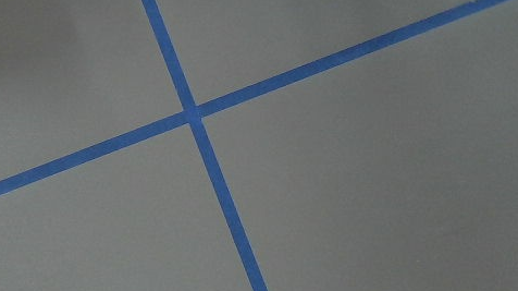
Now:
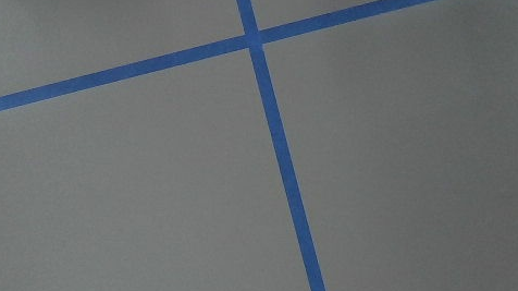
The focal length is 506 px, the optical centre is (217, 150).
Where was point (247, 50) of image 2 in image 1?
[188, 126]
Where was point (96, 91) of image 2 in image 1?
[47, 181]
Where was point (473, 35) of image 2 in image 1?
[397, 86]
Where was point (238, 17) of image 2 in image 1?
[175, 95]
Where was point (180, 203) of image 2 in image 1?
[140, 280]
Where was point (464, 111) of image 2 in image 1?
[397, 159]
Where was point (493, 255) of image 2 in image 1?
out of view
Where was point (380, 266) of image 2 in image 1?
out of view
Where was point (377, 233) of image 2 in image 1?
[331, 285]
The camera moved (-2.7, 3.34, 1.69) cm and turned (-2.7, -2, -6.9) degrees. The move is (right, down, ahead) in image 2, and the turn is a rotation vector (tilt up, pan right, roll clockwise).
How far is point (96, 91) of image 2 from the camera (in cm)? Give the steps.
Same point in image 1: (47, 181)
Lens distortion: small
Corrected for the turn = (47, 181) rotated by (2.7, 2, 6.9) degrees = (66, 138)
Disparity in y = 138 − 91 = 47 px
Pixels from centre = 138 − 150 = -12 px
Depth = (focal length × move down − pixels from centre × move ahead) / disparity = (506 × 3.34 − (-12) × 1.69) / 47 = (1690.04 − (-20.28)) / 47 = 1710.32 / 47 = 36.4 cm
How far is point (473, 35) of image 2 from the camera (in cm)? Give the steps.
Same point in image 1: (397, 86)
Lens distortion: small
Corrected for the turn = (397, 86) rotated by (2.7, 2, 6.9) degrees = (426, 84)
Disparity in y = 84 − 35 = 49 px
Pixels from centre = 84 − 150 = -66 px
Depth = (focal length × move down − pixels from centre × move ahead) / disparity = (506 × 3.34 − (-66) × 1.69) / 49 = (1690.04 − (-111.54)) / 49 = 1801.58 / 49 = 36.8 cm
